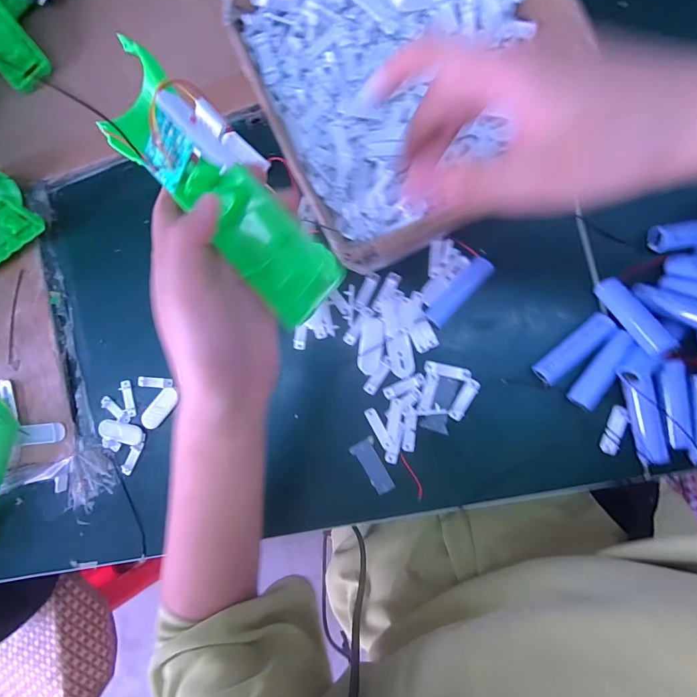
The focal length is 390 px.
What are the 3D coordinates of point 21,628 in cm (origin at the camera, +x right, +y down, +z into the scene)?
(-62.4, 53.4, 68.0)

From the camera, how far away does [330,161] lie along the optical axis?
302 millimetres

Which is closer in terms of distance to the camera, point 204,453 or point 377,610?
point 204,453

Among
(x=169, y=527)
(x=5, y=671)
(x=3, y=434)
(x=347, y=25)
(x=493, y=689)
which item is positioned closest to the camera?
(x=493, y=689)

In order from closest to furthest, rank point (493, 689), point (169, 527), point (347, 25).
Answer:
point (493, 689) < point (169, 527) < point (347, 25)

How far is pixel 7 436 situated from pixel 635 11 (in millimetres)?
674

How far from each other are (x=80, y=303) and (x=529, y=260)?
438 mm

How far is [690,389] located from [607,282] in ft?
0.326

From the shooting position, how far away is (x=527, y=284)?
344mm

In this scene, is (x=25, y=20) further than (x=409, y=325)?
Yes

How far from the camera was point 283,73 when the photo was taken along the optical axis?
30.3 cm

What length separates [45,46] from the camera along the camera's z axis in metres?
0.390

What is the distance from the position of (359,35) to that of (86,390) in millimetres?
405

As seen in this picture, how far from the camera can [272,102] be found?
11.92 inches

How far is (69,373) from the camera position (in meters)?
0.384

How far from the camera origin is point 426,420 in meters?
0.347

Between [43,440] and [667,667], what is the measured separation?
19.59 inches

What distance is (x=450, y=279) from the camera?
34.6 centimetres

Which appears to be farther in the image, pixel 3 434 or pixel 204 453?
pixel 3 434

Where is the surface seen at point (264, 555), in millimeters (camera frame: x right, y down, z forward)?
(-235, 572, 1040)

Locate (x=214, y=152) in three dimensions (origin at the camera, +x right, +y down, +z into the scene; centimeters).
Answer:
(-6.5, -9.4, 18.6)

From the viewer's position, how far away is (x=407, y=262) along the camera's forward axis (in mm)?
356

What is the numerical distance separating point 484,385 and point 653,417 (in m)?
0.122
